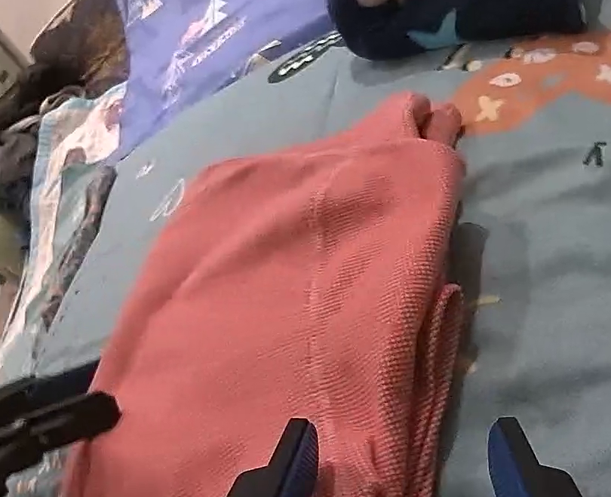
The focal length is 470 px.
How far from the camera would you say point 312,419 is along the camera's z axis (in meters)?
0.14

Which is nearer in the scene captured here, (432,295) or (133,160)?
(432,295)

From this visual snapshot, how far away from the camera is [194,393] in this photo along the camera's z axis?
17.8cm

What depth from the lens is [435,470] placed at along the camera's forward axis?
0.414 feet

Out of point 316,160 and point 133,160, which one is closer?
point 316,160

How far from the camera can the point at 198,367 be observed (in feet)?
0.61

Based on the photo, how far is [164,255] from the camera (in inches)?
10.39

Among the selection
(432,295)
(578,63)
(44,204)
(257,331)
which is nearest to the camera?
(432,295)

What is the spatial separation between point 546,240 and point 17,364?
95.7cm

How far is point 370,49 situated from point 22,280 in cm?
124.9

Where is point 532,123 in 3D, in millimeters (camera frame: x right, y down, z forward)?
(106, -64, 201)

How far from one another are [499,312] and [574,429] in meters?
0.05

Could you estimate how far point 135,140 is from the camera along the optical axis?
0.99m

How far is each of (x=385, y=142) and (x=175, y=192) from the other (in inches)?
10.05

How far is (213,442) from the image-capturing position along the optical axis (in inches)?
6.07

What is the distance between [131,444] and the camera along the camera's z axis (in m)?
0.18

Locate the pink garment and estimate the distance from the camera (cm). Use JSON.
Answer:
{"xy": [296, 309], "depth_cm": 17.4}

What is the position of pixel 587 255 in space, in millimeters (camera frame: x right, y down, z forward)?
(97, 0, 141)
